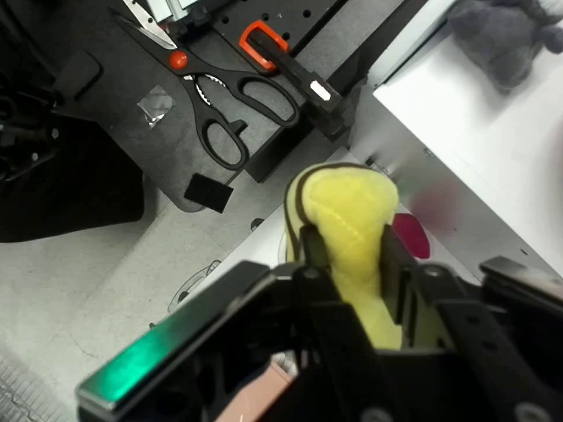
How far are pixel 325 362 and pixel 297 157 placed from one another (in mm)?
978

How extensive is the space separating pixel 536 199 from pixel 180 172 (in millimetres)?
284

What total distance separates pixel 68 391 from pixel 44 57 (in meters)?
1.084

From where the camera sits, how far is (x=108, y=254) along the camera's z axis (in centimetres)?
113.5

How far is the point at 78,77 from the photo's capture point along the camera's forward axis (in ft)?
1.303

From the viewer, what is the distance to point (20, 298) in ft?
3.888

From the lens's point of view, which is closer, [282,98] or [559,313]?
[559,313]

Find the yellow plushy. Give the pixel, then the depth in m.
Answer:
(349, 203), 0.161 m

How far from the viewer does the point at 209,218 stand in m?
1.086

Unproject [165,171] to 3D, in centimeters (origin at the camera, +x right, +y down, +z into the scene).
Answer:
(-10.9, -3.7, 40.0)

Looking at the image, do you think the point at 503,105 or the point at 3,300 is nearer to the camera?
the point at 503,105

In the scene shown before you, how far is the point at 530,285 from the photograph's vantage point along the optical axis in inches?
4.66

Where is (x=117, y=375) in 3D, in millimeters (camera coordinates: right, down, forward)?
(-33, 33, 87)

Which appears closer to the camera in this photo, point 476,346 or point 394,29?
point 476,346

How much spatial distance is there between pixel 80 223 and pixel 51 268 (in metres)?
0.470

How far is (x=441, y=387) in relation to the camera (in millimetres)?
87

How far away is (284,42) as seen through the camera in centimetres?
35.7

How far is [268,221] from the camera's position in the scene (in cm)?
65.2
